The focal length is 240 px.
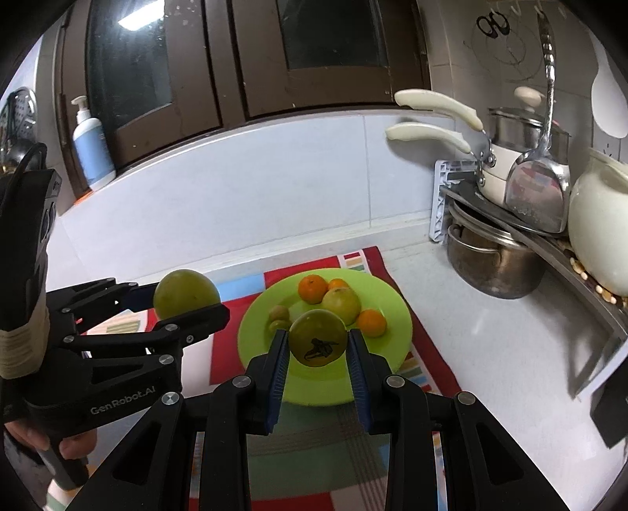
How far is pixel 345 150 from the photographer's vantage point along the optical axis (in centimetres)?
33.7

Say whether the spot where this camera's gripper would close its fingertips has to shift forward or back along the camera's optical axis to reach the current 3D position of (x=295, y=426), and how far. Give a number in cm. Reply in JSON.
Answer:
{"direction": "forward", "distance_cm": 8.2}

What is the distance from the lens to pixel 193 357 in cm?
29.3

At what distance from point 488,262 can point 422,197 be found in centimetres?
18.4

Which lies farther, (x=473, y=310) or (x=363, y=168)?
(x=363, y=168)

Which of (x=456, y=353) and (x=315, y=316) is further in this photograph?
(x=456, y=353)

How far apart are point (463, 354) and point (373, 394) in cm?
24.6

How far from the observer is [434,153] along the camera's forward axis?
0.362 m

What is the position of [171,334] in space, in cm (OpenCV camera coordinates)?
(-7.4, 3.3, 10.3)

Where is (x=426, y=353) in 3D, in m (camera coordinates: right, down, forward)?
(0.131, 0.101, 0.258)

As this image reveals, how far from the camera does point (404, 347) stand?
25.0 cm

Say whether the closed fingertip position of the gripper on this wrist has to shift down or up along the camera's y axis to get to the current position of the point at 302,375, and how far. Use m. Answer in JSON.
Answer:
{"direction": "down", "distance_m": 0.082}

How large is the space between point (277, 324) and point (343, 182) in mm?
239

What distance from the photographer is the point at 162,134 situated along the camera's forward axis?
304 mm

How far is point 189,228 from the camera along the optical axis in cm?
35.1

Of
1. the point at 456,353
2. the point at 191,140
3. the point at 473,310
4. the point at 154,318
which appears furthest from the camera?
the point at 154,318

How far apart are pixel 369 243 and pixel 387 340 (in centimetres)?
20.1

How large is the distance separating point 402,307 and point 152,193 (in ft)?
1.331

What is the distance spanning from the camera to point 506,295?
0.290 m

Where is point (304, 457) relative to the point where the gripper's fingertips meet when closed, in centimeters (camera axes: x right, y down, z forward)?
(-1.4, 14.5, 5.3)

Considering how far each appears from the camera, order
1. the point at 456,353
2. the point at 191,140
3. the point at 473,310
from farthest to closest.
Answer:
the point at 191,140 → the point at 473,310 → the point at 456,353

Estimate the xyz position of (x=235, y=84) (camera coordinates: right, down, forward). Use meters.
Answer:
(-0.134, -0.302, 0.291)

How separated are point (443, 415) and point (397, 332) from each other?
22.1cm

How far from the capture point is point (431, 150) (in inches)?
14.11

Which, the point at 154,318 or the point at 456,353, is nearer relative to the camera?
the point at 456,353

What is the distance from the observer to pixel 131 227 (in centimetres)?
31.8

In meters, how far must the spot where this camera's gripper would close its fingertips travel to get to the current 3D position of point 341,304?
0.155
